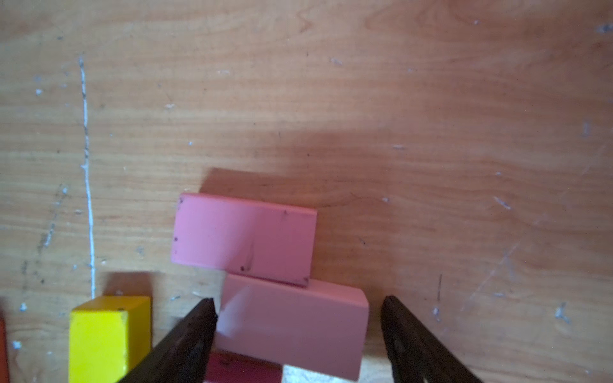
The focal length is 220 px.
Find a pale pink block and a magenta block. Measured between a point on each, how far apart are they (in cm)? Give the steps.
Pale pink block: at (282, 323), depth: about 8.6 cm
Magenta block: at (228, 369), depth: about 9.5 cm
Gap in the image plane: about 3.4 cm
Depth gap = 9.5 - 8.6 = 0.9 cm
Straight-line distance = sqrt(gap in the image plane^2 + depth gap^2) = sqrt(3.4^2 + 0.9^2) = 3.5 cm
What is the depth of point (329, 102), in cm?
10.7
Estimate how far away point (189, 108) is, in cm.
11.3
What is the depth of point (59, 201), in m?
0.116
